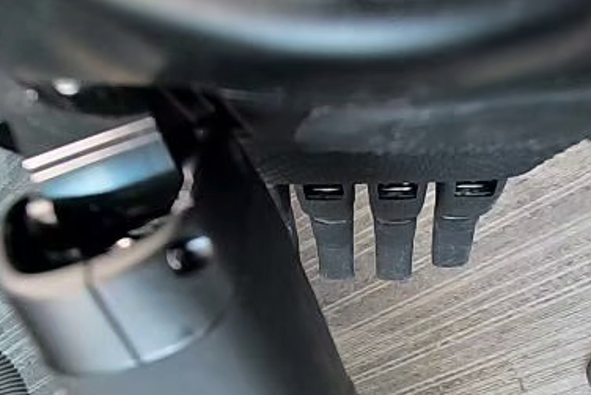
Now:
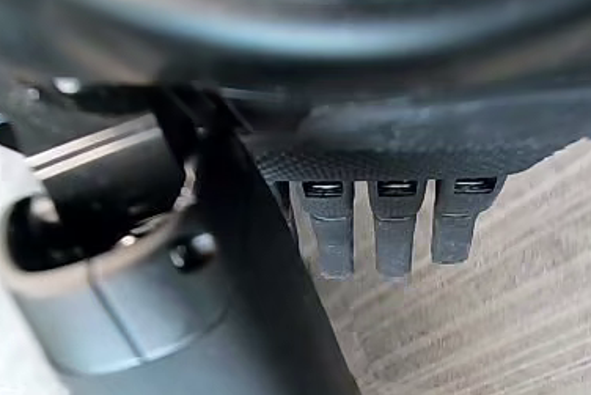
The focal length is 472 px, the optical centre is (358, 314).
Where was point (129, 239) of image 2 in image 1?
on the gripper
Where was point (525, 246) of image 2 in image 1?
hidden
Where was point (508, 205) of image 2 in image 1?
hidden
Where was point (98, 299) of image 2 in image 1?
on the gripper
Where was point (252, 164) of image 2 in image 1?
on the gripper
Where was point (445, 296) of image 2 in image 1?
hidden
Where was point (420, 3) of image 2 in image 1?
on the gripper
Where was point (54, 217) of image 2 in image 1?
on the gripper
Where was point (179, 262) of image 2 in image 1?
on the gripper
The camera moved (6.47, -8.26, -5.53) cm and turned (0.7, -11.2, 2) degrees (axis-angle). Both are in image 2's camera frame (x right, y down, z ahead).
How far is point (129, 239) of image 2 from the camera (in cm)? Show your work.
Match in image 1: it moves with the camera, so can't triangulate
Depth: about 4.5 cm
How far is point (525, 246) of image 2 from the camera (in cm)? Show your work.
Match in image 1: hidden, so can't triangulate
Depth: about 64.9 cm
